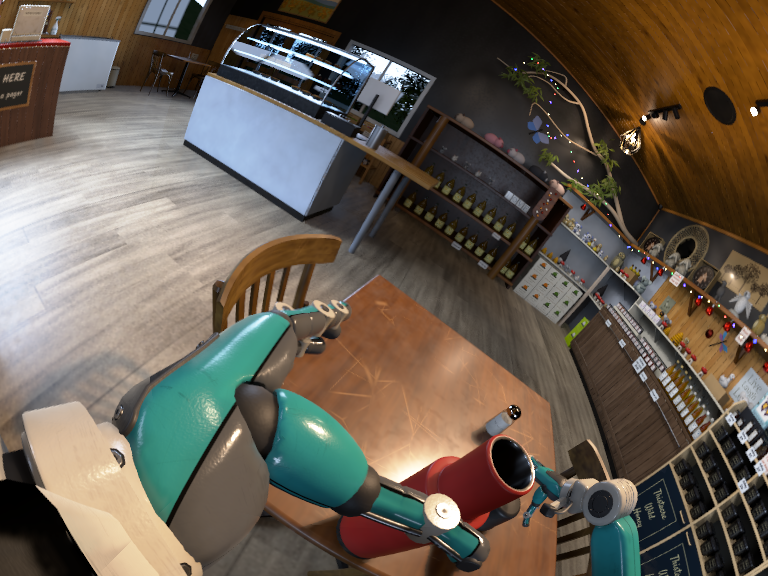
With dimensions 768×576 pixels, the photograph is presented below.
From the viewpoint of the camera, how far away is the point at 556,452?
183.7 cm

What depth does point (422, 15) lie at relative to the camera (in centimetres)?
357.0

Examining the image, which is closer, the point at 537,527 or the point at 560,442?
the point at 537,527

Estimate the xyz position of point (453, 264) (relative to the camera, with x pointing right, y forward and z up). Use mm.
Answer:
(891, 3848, 301)

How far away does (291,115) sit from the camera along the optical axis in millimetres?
2202

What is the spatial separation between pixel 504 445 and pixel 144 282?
1.643 metres

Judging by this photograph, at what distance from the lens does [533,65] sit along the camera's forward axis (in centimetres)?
328.6

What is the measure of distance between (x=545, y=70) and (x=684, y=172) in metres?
2.441

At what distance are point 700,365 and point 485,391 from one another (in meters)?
3.335

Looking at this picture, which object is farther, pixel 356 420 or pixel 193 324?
pixel 193 324

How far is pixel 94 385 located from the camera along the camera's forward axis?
28.71 inches

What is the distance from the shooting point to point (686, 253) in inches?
107.36

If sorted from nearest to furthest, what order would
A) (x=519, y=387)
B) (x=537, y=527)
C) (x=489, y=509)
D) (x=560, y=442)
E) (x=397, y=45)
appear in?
(x=489, y=509) → (x=537, y=527) → (x=519, y=387) → (x=560, y=442) → (x=397, y=45)

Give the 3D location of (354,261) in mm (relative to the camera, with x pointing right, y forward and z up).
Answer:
(-244, 2520, 219)

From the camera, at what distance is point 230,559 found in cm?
59.6

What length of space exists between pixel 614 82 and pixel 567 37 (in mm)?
877

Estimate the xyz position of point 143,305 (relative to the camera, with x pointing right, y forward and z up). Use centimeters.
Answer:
(-112.1, 111.9, -8.2)

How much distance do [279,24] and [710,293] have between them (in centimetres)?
805.9

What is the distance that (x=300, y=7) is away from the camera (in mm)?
3857

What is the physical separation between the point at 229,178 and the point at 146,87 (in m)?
4.353

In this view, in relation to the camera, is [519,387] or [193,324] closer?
[519,387]

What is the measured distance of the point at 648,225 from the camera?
3814mm

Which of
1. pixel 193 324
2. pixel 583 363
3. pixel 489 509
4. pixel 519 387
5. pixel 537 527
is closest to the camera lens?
pixel 489 509
